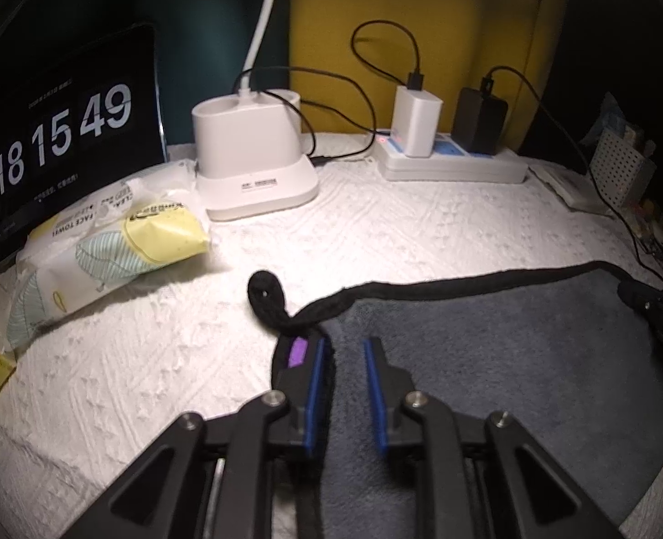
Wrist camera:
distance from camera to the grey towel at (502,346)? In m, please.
It's roughly 0.124 metres from the lens.
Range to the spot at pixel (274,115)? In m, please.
That's 0.194 metres.
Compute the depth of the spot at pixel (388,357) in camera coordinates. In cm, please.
Roughly 11.9 centimetres.
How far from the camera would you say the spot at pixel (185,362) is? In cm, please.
I'd say 12.1 centimetres.
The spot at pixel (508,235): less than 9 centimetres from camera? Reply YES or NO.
NO.
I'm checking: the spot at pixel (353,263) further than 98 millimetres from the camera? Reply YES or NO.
YES.
